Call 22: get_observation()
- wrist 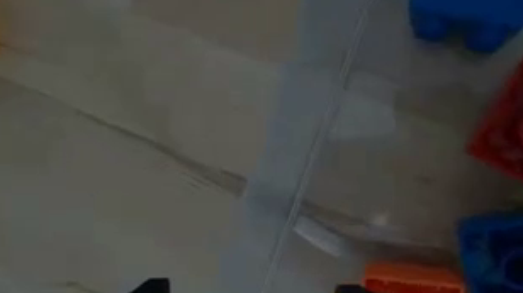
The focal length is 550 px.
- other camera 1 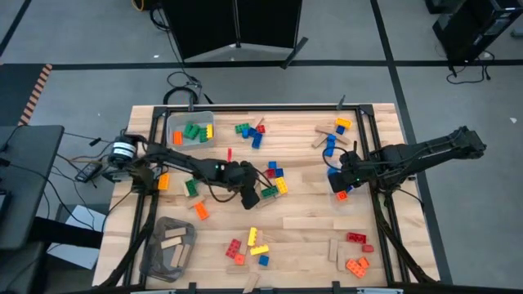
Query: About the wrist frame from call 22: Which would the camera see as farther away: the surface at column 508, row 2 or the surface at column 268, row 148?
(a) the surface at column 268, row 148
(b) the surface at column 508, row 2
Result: a
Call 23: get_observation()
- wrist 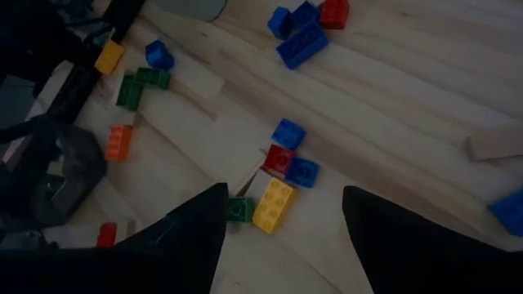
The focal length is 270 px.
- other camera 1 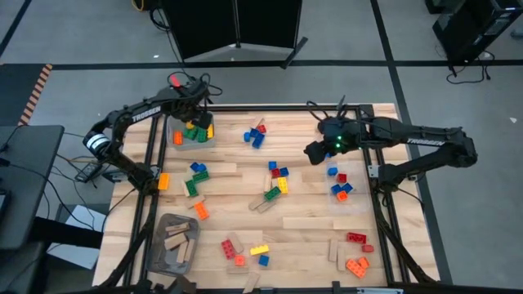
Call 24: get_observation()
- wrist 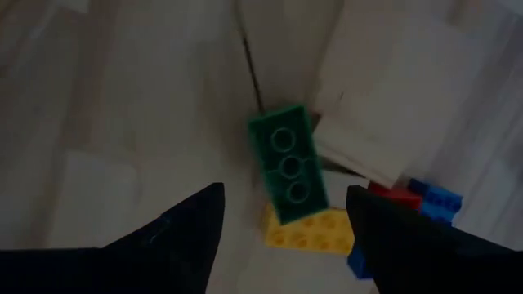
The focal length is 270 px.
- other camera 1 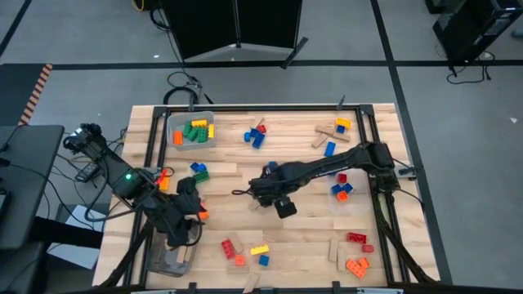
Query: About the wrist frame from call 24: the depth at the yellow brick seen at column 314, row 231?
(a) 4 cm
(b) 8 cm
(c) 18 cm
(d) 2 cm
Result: c
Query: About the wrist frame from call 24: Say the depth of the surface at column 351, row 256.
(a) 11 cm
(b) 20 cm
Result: b
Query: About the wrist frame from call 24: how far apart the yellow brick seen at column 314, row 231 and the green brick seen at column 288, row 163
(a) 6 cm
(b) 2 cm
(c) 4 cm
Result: a
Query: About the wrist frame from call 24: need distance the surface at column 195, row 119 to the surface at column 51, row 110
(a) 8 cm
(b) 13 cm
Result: a
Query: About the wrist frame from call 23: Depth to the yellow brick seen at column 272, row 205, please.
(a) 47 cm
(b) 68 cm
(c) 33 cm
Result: c
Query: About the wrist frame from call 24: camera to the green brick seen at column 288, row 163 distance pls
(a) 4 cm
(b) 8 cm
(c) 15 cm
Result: c
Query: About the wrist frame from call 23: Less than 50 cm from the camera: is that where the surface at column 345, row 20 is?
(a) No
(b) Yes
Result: b
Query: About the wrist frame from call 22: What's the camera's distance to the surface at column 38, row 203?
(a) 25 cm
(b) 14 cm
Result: a
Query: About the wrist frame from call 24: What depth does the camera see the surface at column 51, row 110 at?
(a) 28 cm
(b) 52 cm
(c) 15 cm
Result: c
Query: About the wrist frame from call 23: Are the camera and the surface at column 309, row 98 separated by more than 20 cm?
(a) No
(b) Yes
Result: b
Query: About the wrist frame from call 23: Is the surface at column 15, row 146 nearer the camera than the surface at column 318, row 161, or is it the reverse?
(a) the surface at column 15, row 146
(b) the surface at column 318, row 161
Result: b
